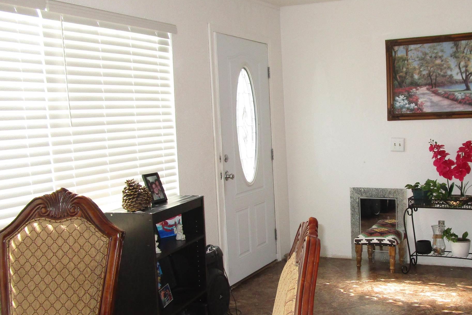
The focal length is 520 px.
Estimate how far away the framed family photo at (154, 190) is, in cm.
328.9
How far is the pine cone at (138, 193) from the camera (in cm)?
300.8
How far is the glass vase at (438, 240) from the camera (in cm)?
470.3
